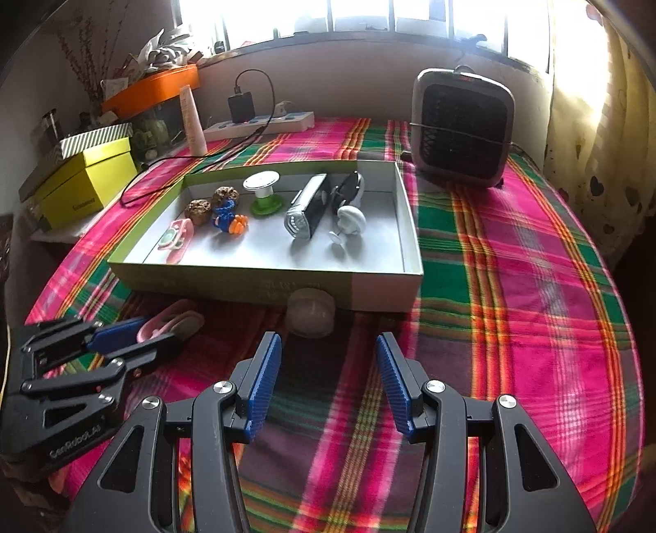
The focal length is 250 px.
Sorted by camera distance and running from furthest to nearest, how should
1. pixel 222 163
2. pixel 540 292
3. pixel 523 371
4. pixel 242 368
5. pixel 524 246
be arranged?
pixel 222 163
pixel 524 246
pixel 540 292
pixel 523 371
pixel 242 368

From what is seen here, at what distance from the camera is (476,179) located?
23.6 centimetres

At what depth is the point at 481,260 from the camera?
0.572ft

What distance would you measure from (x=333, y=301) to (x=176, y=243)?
153mm

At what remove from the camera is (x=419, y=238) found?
0.647 feet

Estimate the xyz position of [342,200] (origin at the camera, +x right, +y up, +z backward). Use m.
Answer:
(0.014, 0.063, -0.208)

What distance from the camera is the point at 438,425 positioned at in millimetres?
58

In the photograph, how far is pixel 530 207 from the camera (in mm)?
227

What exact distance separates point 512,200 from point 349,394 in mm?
287

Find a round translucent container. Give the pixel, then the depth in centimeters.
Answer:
(310, 313), 12.9 centimeters

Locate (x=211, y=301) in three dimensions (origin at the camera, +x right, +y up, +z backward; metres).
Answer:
(-0.083, -0.019, -0.168)

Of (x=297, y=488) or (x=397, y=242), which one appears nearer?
(x=297, y=488)

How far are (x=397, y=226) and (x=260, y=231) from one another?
0.12 metres

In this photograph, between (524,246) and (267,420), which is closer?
(267,420)

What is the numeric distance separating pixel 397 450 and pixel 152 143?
2.378ft

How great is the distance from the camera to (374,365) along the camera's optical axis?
0.431 ft

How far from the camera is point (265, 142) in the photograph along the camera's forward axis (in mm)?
389

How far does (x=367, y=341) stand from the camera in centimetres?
14.1
